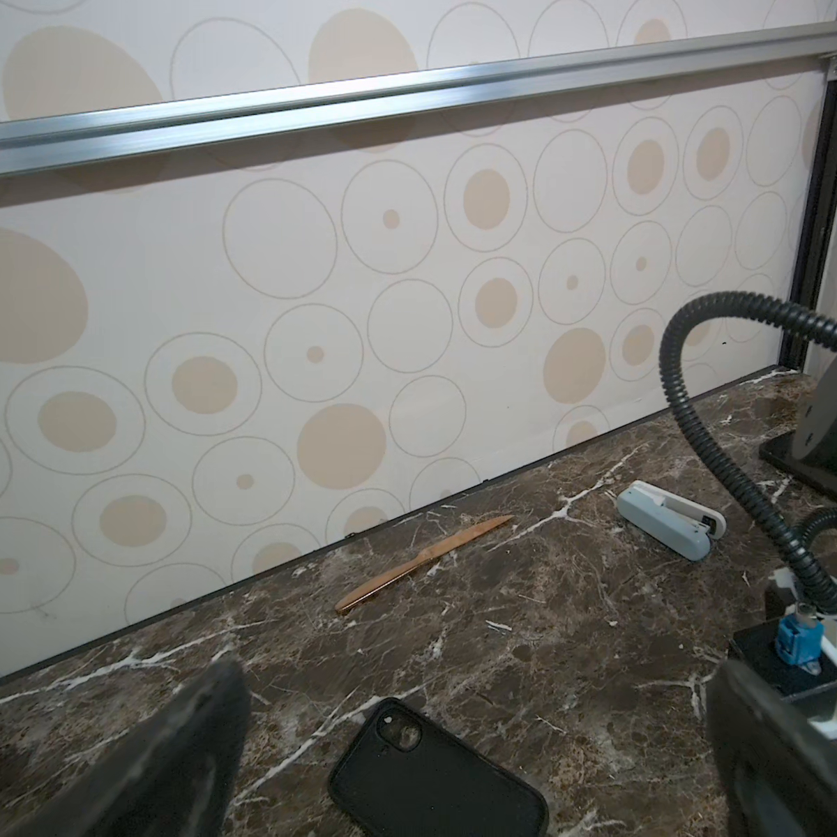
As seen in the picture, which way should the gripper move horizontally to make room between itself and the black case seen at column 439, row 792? right
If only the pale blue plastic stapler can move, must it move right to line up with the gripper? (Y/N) N
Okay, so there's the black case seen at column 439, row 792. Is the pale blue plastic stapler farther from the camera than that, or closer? farther
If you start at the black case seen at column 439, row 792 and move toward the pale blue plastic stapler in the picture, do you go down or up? up
